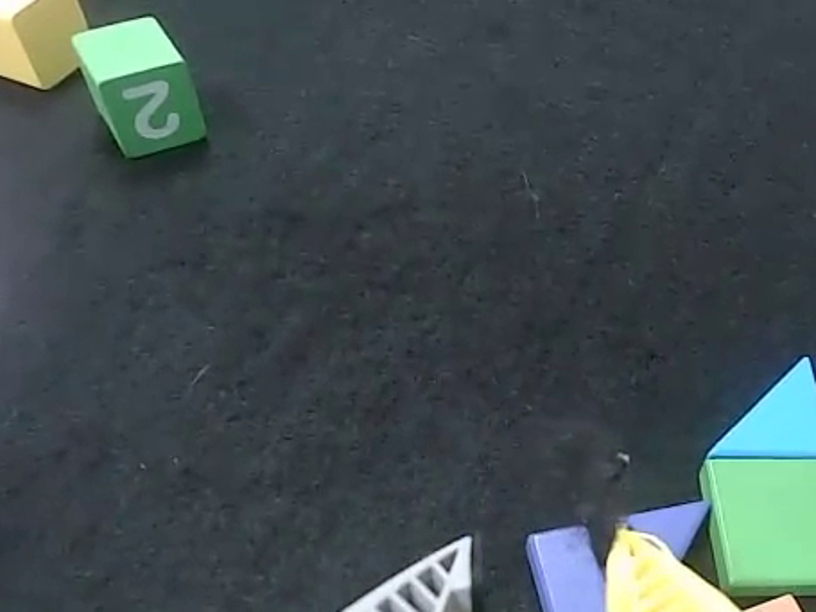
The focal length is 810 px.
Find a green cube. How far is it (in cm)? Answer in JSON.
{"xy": [135, 69], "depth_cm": 24.5}
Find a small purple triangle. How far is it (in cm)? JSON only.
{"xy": [565, 569], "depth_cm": 18.5}
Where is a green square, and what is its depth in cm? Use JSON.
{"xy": [784, 530], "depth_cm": 19.4}
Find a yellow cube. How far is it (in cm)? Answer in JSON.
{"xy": [18, 33], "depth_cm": 25.9}
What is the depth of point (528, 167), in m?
0.272
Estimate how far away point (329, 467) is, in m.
0.205
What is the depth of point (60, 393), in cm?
21.2
